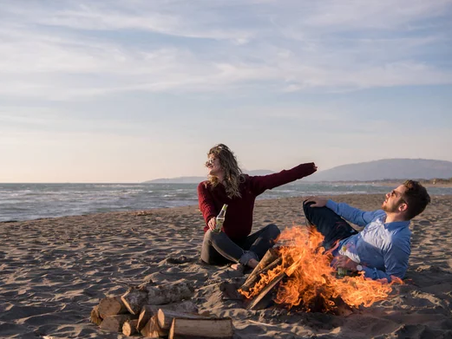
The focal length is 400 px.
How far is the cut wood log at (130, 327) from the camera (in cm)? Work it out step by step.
Opposite edges: (129, 319), (129, 336)
Actual span ≈ 14.7 cm
Span in pixels = 336 - 319 = 17 px
Depth = focal length × actual span / span in pixels = 400 × 14.7 / 17 = 345.9 cm
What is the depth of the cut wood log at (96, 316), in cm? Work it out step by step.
Opposite edges: (92, 307), (99, 325)
Actual span ≈ 17.6 cm
Span in pixels = √((99 - 92)² + (325 - 307)²) = 19 px
Depth = focal length × actual span / span in pixels = 400 × 17.6 / 19 = 370.5 cm
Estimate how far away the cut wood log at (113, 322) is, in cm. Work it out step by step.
Opposite edges: (98, 326), (133, 316)
Actual span ≈ 33.2 cm
Span in pixels = √((133 - 98)² + (326 - 316)²) = 36 px
Depth = focal length × actual span / span in pixels = 400 × 33.2 / 36 = 368.9 cm
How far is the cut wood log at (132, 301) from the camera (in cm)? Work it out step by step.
Opposite edges: (127, 310), (146, 292)
Actual span ≈ 24.8 cm
Span in pixels = √((146 - 127)² + (310 - 292)²) = 26 px
Depth = focal length × actual span / span in pixels = 400 × 24.8 / 26 = 381.5 cm
